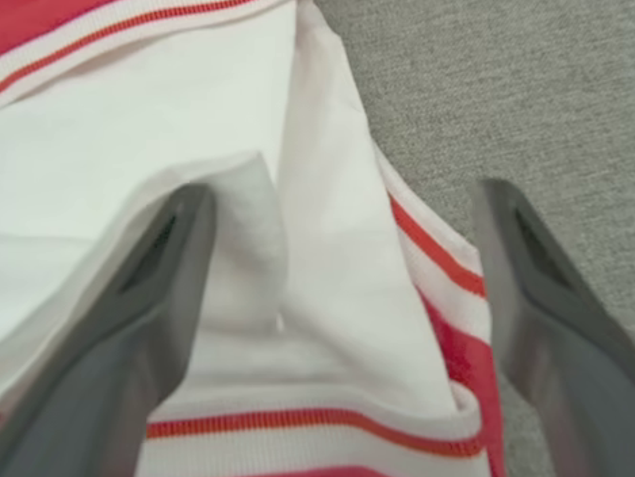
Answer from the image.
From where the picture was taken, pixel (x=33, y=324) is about 12.3 cm away.
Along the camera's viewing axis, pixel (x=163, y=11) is 15.6 cm out.
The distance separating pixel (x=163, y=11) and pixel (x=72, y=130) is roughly 3.7 cm.
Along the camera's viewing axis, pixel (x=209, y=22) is 15.3 cm out.
